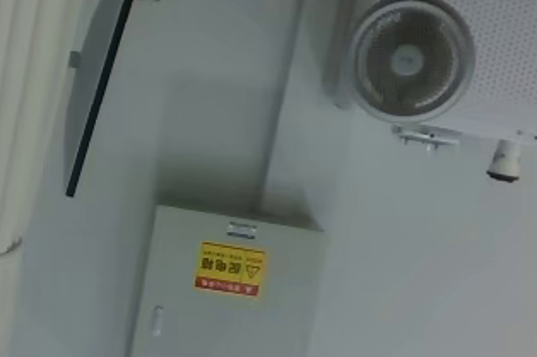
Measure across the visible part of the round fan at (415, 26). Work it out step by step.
Real span ≈ 25.9 cm
Endpoints: (350, 38), (460, 19)
Span in the image = √((460 − 350)² + (38 − 19)²) = 112 px
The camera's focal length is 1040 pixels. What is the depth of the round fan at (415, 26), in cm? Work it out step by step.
Depth = focal length × real span ÷ span in the image = 1040 × 25.9 ÷ 112 = 240.5 cm
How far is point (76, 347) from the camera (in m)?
3.28
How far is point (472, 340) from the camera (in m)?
3.19
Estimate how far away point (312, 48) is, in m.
3.08
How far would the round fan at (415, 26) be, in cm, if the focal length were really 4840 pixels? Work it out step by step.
Depth = focal length × real span ÷ span in the image = 4840 × 25.9 ÷ 112 = 1119.2 cm
